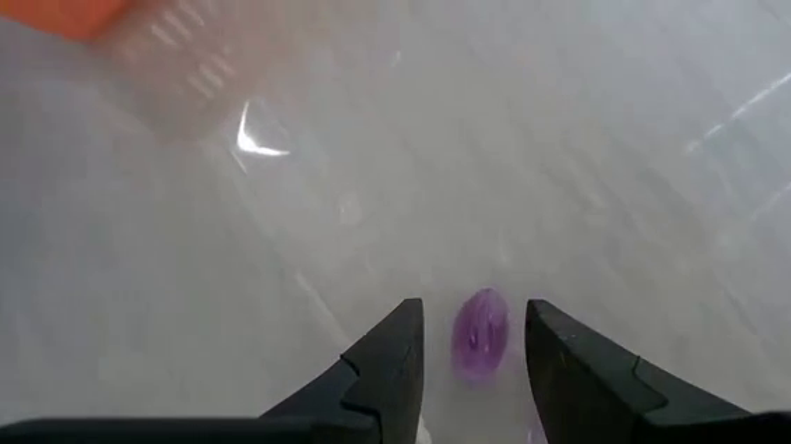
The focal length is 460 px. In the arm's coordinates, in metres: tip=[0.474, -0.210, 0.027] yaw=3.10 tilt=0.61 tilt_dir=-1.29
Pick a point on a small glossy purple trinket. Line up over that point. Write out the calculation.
Small glossy purple trinket: at (481, 335)
Going straight down, the gripper lands at: (494, 331)
Error right in the picture ≈ -0.004 m
Error up in the picture ≈ -0.001 m
Picture right, in the arm's axes = (cos(yaw), sin(yaw)) = (cos(3.10), sin(3.10)) = (-0.999, 0.042)
Picture up, in the arm's axes = (-sin(yaw), cos(yaw)) = (-0.042, -0.999)
Move = error right · picture right + error up · picture up = -0.004 · (-0.999, 0.042) + (-0.001) · (-0.042, -0.999) = (0.004, 0.001) m
New position = tip + move = (0.474, -0.210) + (0.004, 0.001) = (0.478, -0.209) m
Distance to move = √(0.004² + 0.001²) = 0.004 m
Lined up already (within 0.02 m)? 0.004 < 0.02, so yes
